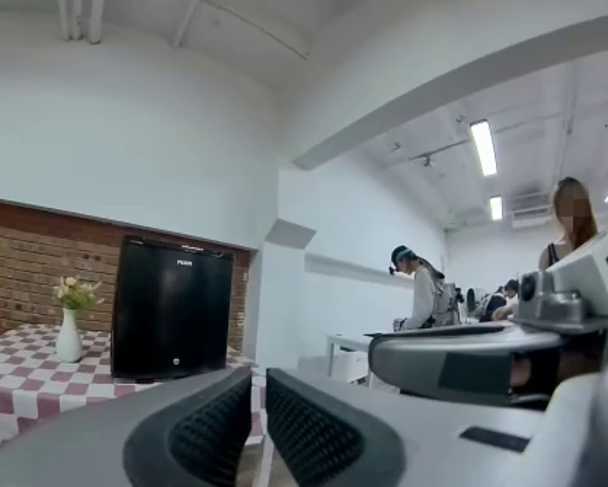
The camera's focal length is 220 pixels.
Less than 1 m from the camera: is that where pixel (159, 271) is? yes
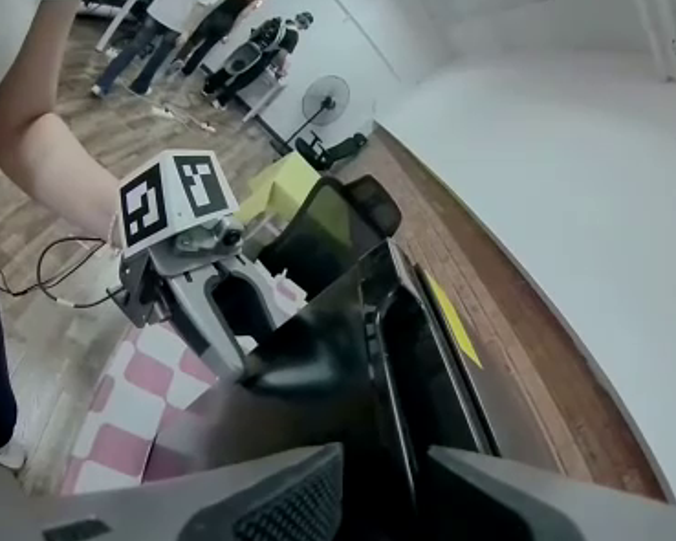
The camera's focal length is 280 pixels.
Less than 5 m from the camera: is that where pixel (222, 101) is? yes
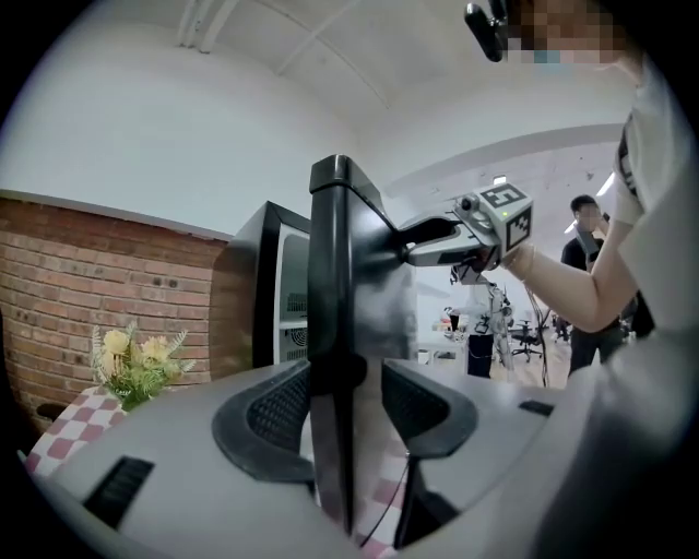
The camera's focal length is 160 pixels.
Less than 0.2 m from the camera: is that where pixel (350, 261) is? yes
